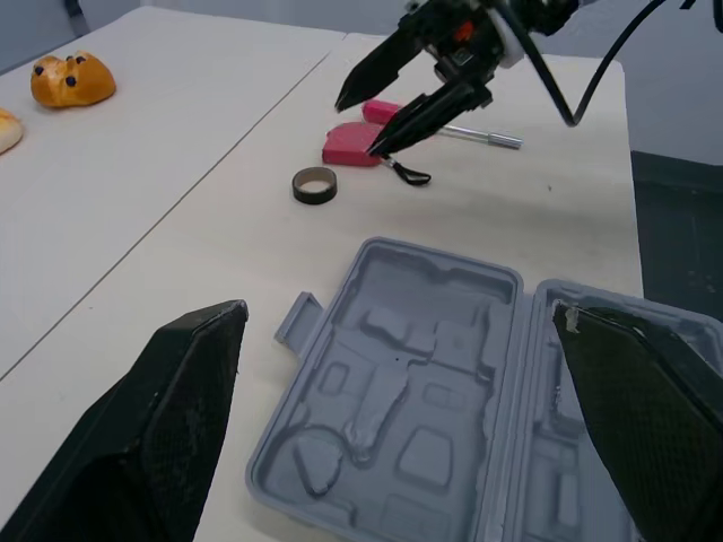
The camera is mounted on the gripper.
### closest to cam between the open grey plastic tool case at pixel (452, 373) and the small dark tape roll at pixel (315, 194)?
the open grey plastic tool case

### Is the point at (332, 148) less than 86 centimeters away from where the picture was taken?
yes

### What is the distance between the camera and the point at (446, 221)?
38 centimeters

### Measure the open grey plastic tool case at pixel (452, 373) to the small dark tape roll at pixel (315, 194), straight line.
20 centimeters

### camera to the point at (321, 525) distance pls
21 centimeters

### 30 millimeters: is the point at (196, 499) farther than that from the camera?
yes

